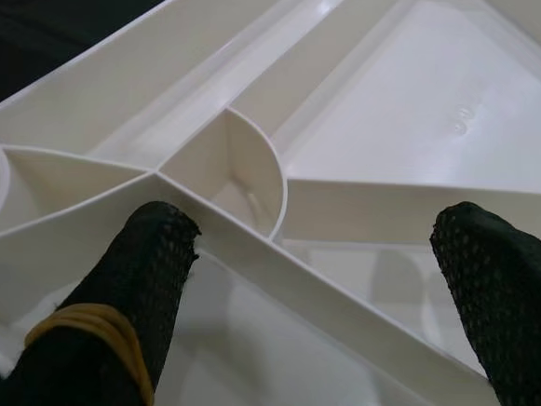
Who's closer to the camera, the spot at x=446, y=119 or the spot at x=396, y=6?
The spot at x=446, y=119 is closer.
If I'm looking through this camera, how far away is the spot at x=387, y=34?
It's about 19.9 centimetres away.
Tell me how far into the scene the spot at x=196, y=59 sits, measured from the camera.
16.8 centimetres from the camera.
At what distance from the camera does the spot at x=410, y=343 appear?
Maybe 9.2 centimetres.
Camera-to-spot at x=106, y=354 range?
The depth is 5.6 centimetres.
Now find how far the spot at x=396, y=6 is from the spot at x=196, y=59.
roughly 12.4 centimetres
